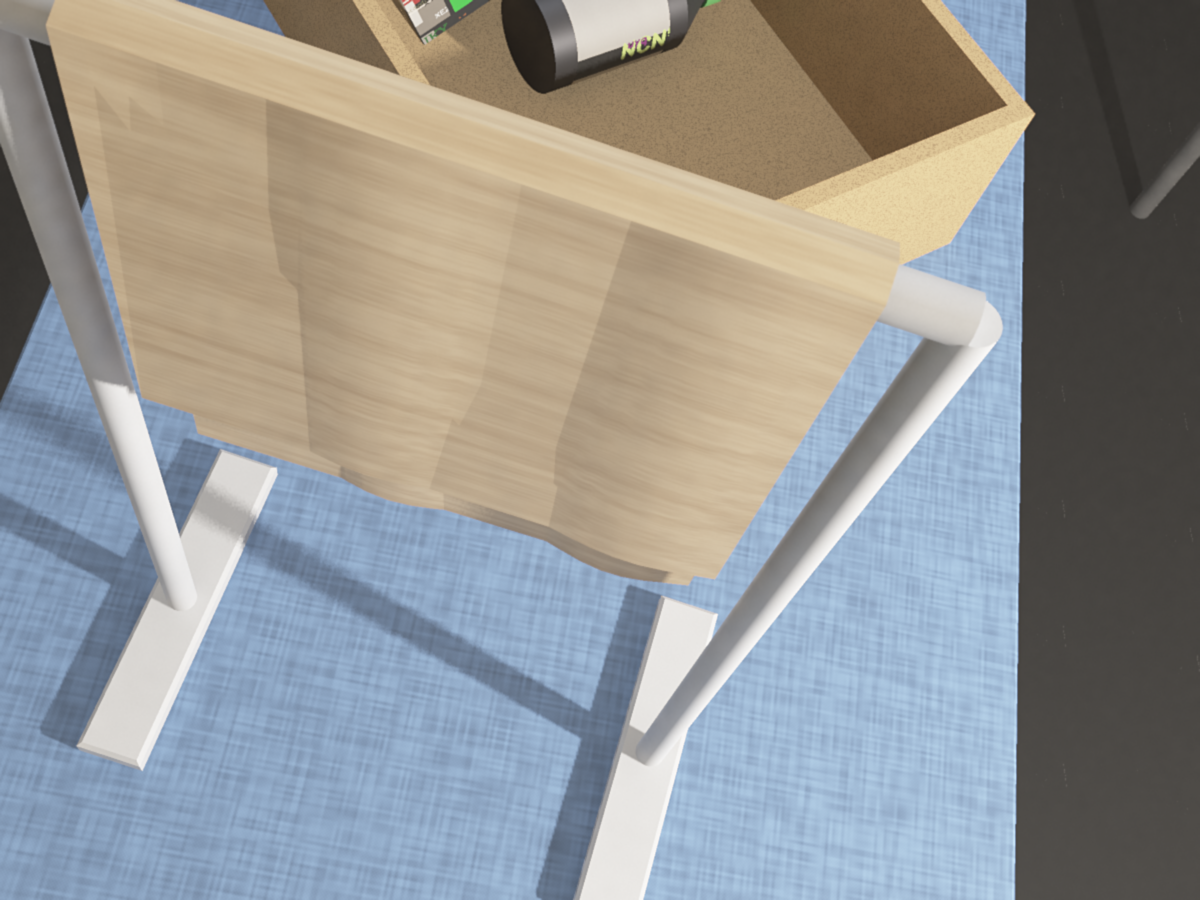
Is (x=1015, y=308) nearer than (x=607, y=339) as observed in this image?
No

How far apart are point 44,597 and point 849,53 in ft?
1.808

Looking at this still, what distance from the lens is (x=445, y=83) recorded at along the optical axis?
829mm

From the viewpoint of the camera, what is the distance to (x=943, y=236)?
2.695 feet

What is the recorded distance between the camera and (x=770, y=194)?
0.829m

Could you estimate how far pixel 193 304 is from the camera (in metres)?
0.380

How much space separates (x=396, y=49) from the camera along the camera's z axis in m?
0.684

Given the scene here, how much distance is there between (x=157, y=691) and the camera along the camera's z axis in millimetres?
631

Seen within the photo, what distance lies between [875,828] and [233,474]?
0.363m

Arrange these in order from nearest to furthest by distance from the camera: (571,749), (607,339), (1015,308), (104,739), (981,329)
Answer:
(981,329) < (607,339) < (104,739) < (571,749) < (1015,308)

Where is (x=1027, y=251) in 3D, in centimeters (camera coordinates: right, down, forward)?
(57.8, -26.9, 184.6)

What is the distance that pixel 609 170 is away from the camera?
0.978 ft

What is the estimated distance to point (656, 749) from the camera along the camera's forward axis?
0.624 meters

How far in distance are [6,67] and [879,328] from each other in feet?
1.866

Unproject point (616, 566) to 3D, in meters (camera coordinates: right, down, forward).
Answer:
(0.006, 0.043, 0.505)

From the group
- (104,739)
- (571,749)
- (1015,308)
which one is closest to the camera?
(104,739)

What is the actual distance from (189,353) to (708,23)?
0.574 metres

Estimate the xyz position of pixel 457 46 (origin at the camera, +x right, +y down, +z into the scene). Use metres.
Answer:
(-0.088, -0.249, 0.843)

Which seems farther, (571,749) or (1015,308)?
(1015,308)

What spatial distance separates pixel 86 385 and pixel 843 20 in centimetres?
48.5

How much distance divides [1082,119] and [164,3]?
188.7cm

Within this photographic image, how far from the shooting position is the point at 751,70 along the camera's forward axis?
0.872 metres

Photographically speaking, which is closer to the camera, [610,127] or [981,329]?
[981,329]
